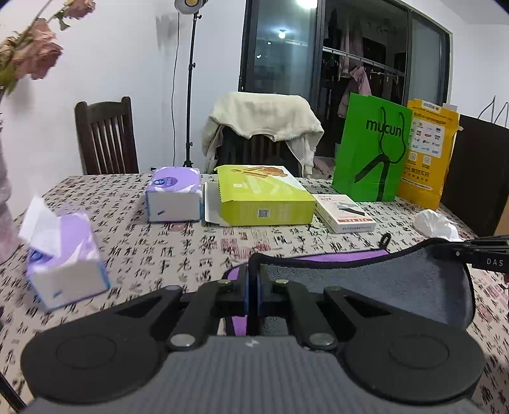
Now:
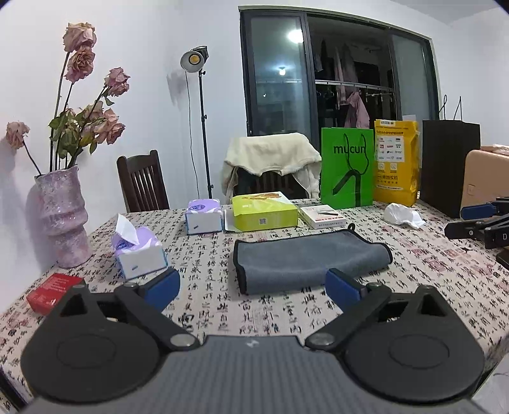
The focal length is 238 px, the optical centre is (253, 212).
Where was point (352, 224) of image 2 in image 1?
[387, 235]
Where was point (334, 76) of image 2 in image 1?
[340, 47]
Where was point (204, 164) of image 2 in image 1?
[185, 118]
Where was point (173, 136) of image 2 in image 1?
[153, 84]
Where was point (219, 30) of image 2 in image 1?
out of view
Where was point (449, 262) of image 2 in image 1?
[493, 307]
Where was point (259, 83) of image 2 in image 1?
[259, 39]
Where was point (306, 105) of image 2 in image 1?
[309, 69]
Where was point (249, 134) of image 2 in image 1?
[241, 90]
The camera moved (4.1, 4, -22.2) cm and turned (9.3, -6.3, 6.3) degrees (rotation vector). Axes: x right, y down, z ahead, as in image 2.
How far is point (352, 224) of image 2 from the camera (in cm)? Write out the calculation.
In image 1: (387, 235)
Lens distortion: too large to triangulate
Depth by eye ≈ 56.7 cm
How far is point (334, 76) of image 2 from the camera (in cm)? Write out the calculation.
In image 1: (340, 47)
Lens distortion: too large to triangulate
Depth by eye ≈ 289.6 cm
